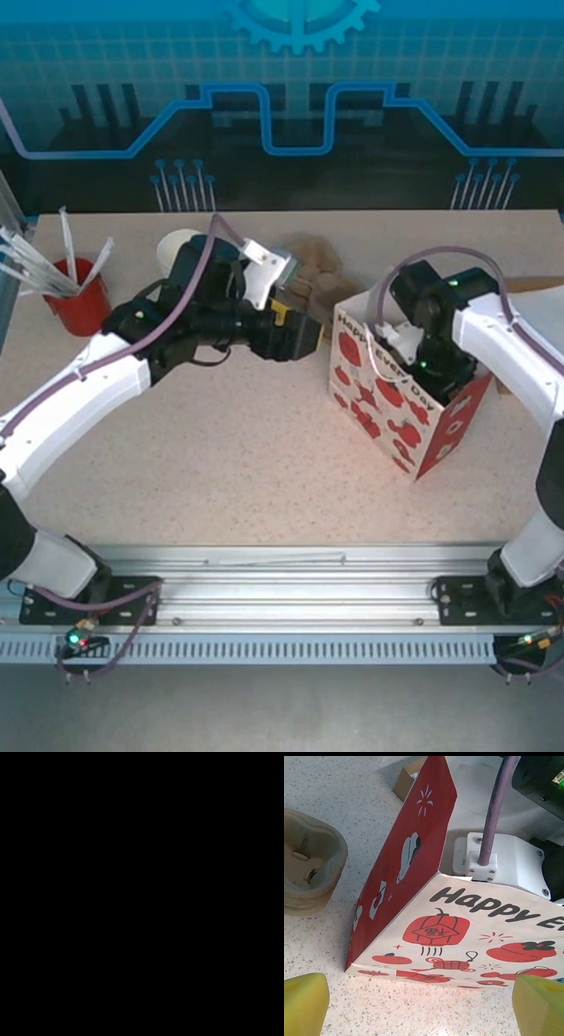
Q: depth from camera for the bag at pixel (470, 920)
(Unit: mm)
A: About 165 millimeters.
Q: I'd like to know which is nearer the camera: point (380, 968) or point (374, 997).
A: Closer: point (380, 968)
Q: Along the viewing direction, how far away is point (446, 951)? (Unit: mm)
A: Its depth is about 221 millimeters.
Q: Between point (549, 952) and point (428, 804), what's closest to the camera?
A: Point (428, 804), by the look of it.
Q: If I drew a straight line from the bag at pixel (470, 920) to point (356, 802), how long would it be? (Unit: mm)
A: Around 376 millimeters, point to point.
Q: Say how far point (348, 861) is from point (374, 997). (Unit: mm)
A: Close to 202 millimeters.
